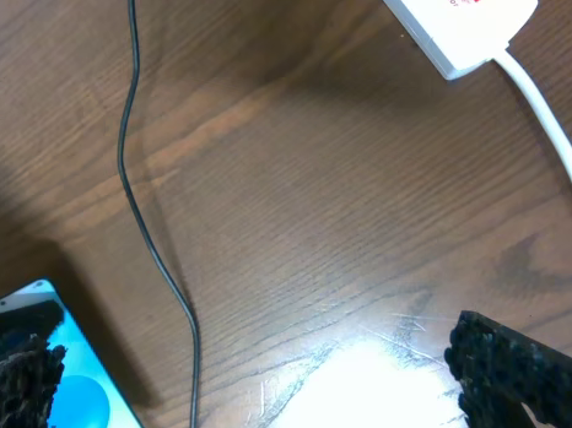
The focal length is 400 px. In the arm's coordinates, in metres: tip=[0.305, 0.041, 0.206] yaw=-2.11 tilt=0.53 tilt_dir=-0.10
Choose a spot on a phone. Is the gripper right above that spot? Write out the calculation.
Phone: pixel (91, 415)
Spot straight below the gripper: (305, 276)
Offset right in the image ≈ -0.160 m
Offset up in the image ≈ -0.109 m
Image right, in the arm's axes = (cos(yaw), sin(yaw)) = (cos(-2.11), sin(-2.11)) = (-0.513, -0.858)
Image up, in the arm's axes = (-sin(yaw), cos(yaw)) = (0.858, -0.513)
Move = offset right * image right + offset up * image up = -0.160 * (-0.513, -0.858) + (-0.109) * (0.858, -0.513) = (-0.011, 0.193) m
Goal = tip + move = (0.305, 0.041) + (-0.011, 0.193) = (0.294, 0.234) m
Length of the move = sqrt((-0.011)^2 + 0.193^2) = 0.193 m
Lined up (within 0.02 m)? 0.193 >= 0.02, so no
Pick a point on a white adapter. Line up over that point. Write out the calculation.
White adapter: pixel (463, 30)
Spot straight below the gripper: (305, 276)
Offset right in the image ≈ 0.103 m
Offset up in the image ≈ 0.163 m
Image right, in the arm's axes = (cos(yaw), sin(yaw)) = (cos(-2.11), sin(-2.11)) = (-0.513, -0.858)
Image up, in the arm's axes = (-sin(yaw), cos(yaw)) = (0.858, -0.513)
Move = offset right * image right + offset up * image up = 0.103 * (-0.513, -0.858) + 0.163 * (0.858, -0.513) = (0.087, -0.172) m
Goal = tip + move = (0.305, 0.041) + (0.087, -0.172) = (0.392, -0.131) m
Length of the move = sqrt(0.087^2 + (-0.172)^2) = 0.193 m
Lined up before the move (within 0.02 m)? 0.193 >= 0.02, so no
